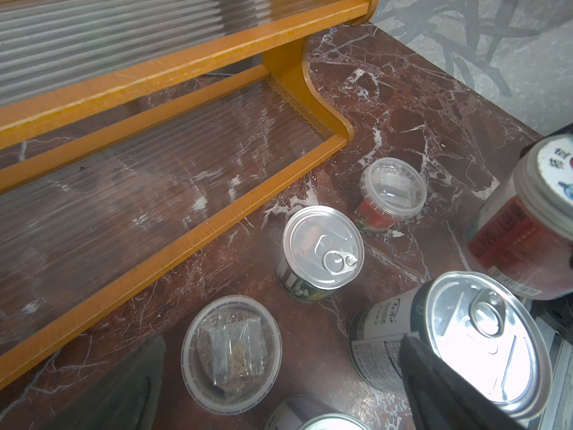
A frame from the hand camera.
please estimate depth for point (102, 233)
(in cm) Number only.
24.7
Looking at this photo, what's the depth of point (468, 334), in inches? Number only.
5.8
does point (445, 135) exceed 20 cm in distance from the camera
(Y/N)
Y
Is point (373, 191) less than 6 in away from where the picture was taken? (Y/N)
N
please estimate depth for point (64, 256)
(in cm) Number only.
23.1
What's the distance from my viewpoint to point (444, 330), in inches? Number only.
5.8
